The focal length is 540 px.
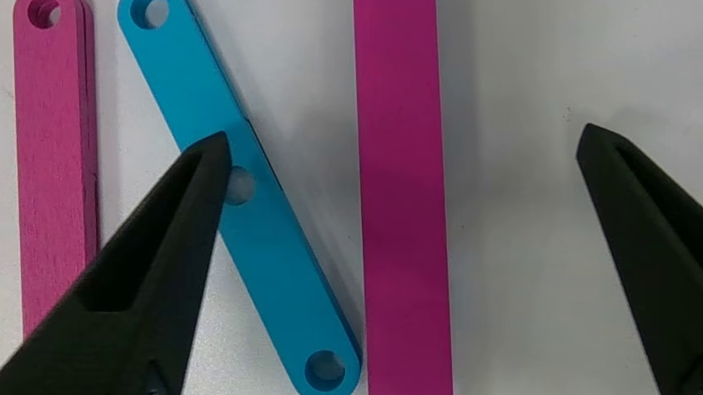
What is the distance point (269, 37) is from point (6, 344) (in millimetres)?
107

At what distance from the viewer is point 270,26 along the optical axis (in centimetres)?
14.0

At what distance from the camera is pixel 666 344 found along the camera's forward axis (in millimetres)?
90

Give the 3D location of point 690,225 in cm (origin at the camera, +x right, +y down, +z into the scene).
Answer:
(5.9, 0.5, 9.3)

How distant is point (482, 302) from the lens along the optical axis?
0.13 meters

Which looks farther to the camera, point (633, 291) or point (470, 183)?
point (470, 183)

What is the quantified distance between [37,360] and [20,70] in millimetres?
98

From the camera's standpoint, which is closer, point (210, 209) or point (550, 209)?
point (210, 209)

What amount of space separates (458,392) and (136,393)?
84 mm

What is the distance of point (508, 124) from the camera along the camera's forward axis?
134mm

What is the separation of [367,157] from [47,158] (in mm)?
82

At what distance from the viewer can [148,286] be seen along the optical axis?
83 mm

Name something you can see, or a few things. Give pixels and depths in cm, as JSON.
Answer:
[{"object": "pink strip", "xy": [401, 194], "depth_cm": 12.5}]

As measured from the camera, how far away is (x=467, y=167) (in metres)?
0.14

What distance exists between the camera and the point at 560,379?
0.434 ft

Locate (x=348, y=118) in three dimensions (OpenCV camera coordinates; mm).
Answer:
(-1, -20, 138)

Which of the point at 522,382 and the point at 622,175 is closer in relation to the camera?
the point at 622,175

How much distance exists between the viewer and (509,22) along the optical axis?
13.4 centimetres
